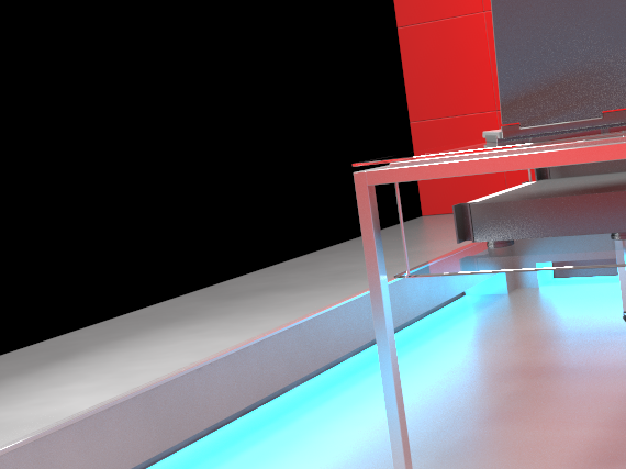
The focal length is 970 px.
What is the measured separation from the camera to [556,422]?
229cm

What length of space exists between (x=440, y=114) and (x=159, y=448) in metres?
3.13

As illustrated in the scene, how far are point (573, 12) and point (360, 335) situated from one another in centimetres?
156

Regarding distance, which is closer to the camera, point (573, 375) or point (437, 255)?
point (573, 375)

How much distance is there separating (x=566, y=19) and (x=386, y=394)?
0.71 m

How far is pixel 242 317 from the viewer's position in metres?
2.88

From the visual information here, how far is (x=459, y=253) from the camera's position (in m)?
1.90

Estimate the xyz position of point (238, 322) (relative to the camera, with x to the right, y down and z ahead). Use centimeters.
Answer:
(-21, 25, 282)

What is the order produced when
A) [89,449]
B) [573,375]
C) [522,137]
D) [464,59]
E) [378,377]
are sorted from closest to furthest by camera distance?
1. [522,137]
2. [89,449]
3. [573,375]
4. [378,377]
5. [464,59]

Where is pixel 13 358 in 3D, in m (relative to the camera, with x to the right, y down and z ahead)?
(-0.82, 0.34, 2.79)

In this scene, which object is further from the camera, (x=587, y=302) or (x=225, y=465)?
(x=587, y=302)

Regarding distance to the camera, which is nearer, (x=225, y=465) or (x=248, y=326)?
(x=225, y=465)

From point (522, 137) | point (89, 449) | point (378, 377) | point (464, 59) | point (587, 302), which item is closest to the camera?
point (522, 137)

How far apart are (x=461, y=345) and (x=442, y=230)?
1.23 meters

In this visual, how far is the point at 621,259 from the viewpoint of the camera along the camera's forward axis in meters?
1.55

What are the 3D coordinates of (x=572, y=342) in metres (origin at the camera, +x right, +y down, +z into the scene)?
(0.81, 0.34, 3.02)

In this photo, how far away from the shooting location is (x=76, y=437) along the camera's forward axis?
202cm

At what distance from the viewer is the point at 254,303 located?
10.2 ft

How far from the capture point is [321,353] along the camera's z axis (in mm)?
2779

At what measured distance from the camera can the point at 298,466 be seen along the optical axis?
7.52 ft

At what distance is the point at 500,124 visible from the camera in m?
4.81

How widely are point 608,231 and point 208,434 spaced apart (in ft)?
4.37

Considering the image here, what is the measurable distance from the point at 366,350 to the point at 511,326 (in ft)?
1.68
